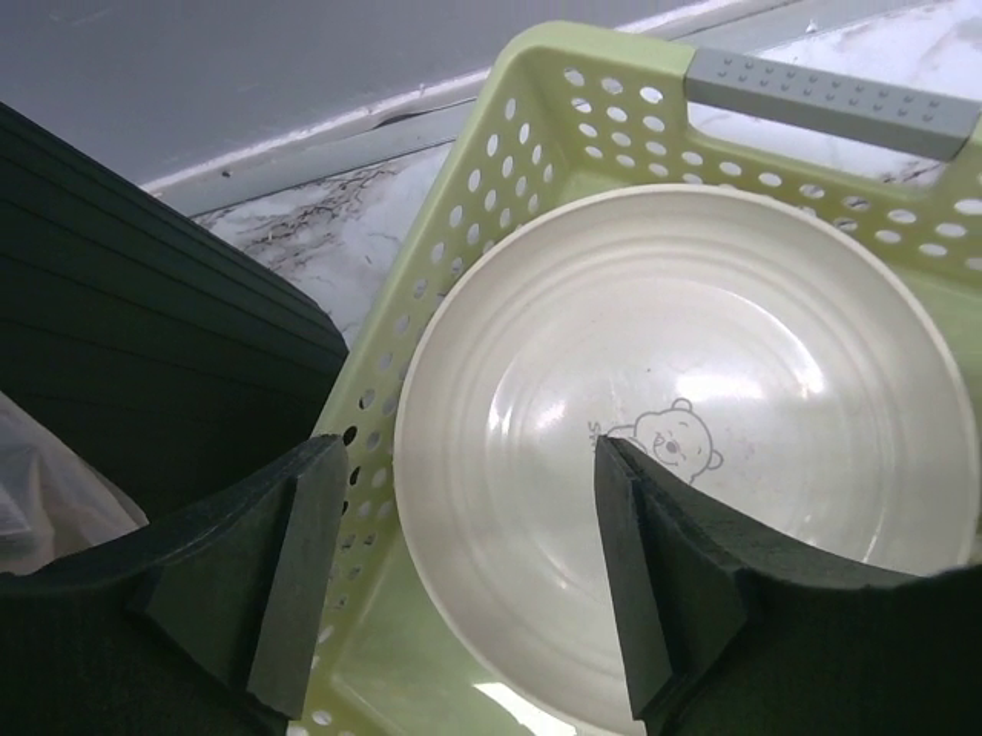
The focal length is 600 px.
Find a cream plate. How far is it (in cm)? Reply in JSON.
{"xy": [708, 325], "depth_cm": 24.0}
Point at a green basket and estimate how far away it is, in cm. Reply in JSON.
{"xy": [580, 114], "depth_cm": 23.4}
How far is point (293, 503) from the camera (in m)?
0.109
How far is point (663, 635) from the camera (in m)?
0.091
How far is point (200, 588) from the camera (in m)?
0.076
